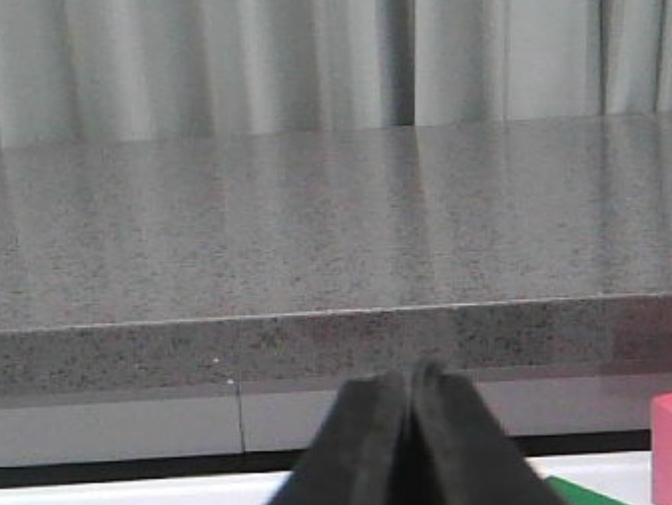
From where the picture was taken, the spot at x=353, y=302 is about 557 mm away.
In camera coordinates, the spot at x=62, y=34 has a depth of 1183 mm.
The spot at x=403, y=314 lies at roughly 542 mm from the camera.
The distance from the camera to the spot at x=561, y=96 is 1127 mm.
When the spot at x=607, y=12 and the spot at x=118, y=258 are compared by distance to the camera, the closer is the spot at x=118, y=258.
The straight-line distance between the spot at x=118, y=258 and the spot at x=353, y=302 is 211 mm.
